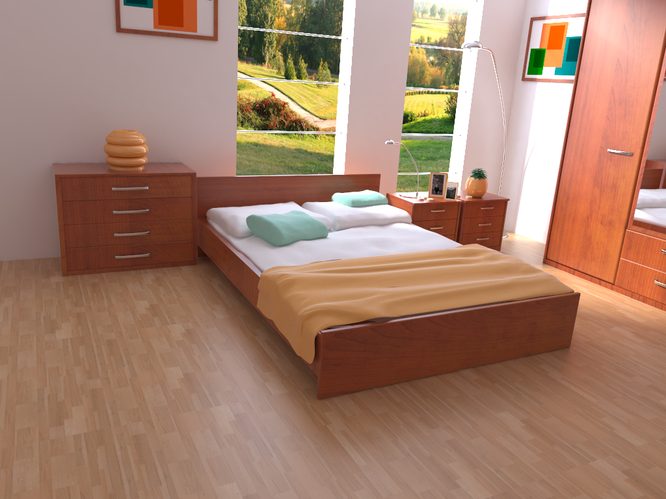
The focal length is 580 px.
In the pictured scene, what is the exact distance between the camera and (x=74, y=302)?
10.2 feet

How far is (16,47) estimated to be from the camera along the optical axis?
11.1 feet

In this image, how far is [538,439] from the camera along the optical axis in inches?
84.7

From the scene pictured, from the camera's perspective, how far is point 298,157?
6619 mm

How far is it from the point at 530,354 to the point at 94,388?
6.52 ft

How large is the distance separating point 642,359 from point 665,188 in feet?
3.93

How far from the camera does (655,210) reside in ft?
11.6

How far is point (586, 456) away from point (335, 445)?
0.90 meters

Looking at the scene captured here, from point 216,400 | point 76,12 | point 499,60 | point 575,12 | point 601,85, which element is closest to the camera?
point 216,400

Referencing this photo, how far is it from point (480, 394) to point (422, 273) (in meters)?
0.69

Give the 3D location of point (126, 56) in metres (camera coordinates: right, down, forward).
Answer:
(-1.31, -1.23, 3.67)

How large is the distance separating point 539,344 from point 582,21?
9.48ft

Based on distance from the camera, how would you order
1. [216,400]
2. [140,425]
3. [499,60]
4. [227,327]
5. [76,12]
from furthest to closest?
[499,60] → [76,12] → [227,327] → [216,400] → [140,425]

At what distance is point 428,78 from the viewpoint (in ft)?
22.0

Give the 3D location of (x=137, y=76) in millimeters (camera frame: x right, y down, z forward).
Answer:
(-1264, -1117, 3730)

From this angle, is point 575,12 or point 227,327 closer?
point 227,327

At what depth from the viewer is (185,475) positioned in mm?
1837

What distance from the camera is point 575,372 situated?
269cm

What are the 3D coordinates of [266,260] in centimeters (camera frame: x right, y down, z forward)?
(-35, 6, 303)

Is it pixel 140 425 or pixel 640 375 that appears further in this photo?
pixel 640 375

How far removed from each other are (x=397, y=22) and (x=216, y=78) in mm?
1502

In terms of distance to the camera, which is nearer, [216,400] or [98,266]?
[216,400]

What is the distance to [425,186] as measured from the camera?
706 cm
